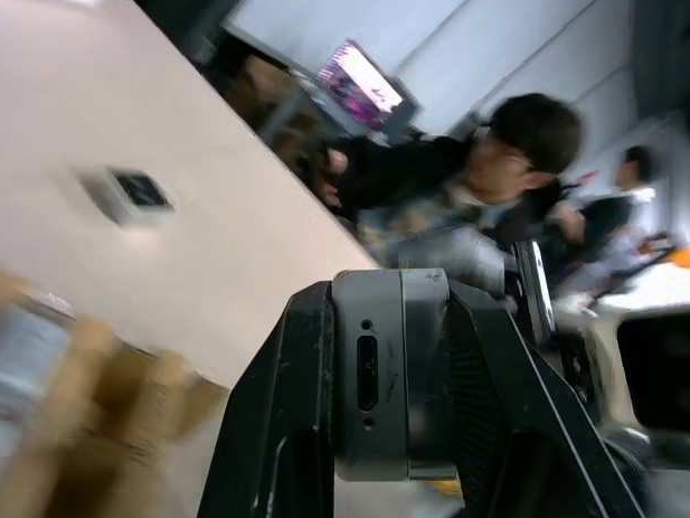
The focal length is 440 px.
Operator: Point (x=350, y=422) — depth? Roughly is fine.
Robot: Its depth is about 3 inches.
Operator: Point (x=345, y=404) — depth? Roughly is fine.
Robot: Its depth is about 3 inches.
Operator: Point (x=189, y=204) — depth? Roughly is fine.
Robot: Its depth is about 17 inches.
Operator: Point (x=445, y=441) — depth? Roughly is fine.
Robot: Its depth is about 3 inches.
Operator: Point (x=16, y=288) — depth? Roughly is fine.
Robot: Its depth is about 8 inches.
